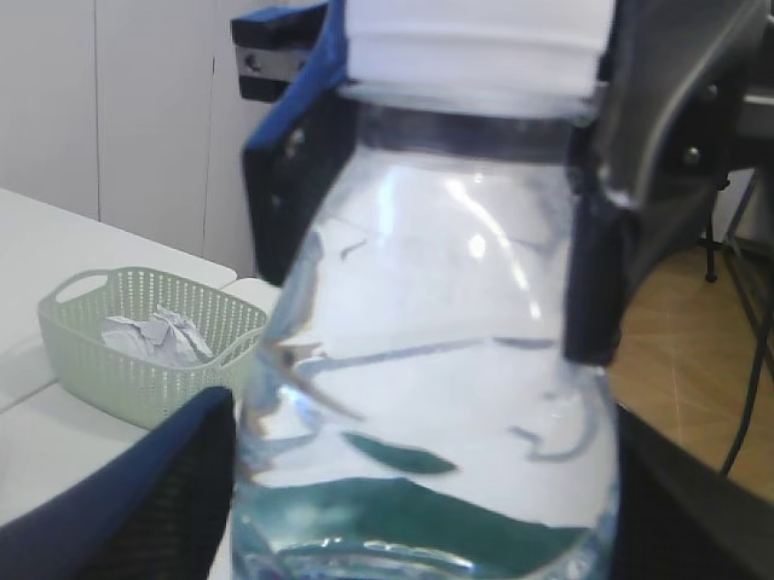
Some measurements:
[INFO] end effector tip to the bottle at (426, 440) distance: 4.0 cm
